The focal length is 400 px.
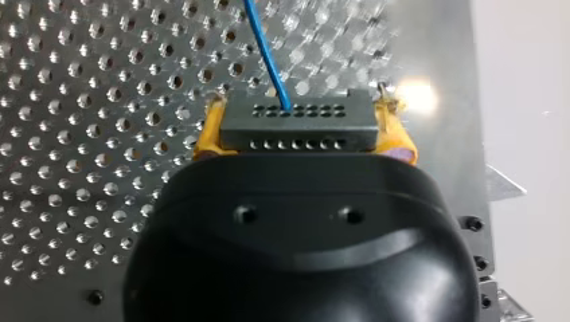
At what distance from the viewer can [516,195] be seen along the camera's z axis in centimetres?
30.1

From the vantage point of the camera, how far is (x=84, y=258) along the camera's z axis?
28.4cm

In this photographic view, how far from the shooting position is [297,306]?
0.235ft

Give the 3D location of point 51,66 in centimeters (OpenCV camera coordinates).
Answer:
(-14.8, -6.3, 25.7)

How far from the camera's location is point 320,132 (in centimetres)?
12.2

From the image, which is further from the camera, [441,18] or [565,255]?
[565,255]

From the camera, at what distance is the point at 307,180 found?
0.092 m

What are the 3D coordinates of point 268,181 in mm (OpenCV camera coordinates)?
(-4, 4, 92)

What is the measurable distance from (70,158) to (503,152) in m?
0.302

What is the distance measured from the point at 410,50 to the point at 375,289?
0.218 meters

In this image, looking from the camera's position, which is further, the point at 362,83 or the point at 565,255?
the point at 565,255

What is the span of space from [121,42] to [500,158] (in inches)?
10.73

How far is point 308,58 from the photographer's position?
0.847 ft

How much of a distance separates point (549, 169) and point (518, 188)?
0.026 m

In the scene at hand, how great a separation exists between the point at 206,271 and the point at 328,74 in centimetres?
20.5

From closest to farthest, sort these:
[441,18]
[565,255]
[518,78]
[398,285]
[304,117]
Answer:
[398,285]
[304,117]
[441,18]
[518,78]
[565,255]

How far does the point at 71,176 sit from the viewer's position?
0.272 meters

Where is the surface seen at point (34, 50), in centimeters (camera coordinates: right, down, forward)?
(-15.8, -7.3, 25.5)

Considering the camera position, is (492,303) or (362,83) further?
(492,303)

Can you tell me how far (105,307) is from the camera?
0.291 metres

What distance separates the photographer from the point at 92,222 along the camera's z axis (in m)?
0.279

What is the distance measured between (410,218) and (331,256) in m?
0.020

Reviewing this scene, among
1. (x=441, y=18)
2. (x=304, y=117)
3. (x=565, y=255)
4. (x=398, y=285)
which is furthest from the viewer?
(x=565, y=255)
